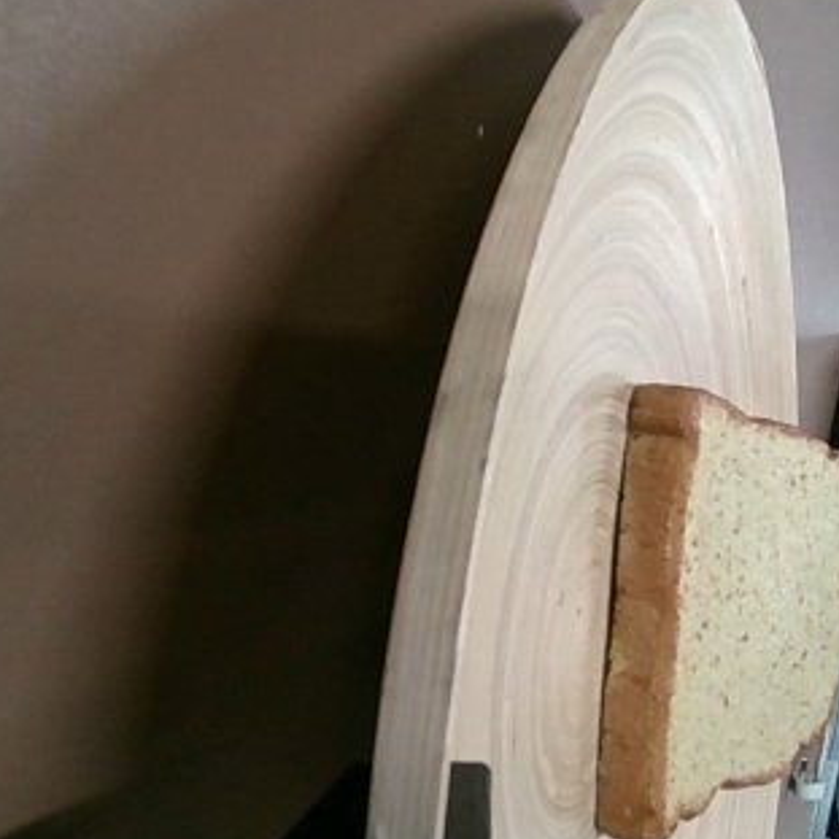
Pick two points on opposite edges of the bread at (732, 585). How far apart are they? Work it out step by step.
Real size ≈ 9.6 cm
Opposite edges: (715, 789), (747, 416)
Size in pixels = sqrt((747 - 715)^2 + (789 - 416)^2) = 374 px
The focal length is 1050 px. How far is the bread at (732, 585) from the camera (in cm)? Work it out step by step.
Distance from the camera = focal length * real size / size in pixels = 1050 * 9.6 / 374 = 27.0 cm
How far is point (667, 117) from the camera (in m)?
0.236
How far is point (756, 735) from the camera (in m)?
0.283
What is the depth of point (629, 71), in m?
0.200
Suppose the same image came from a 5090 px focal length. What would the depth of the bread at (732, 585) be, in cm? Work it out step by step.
Distance from the camera = focal length * real size / size in pixels = 5090 * 9.6 / 374 = 130.7 cm
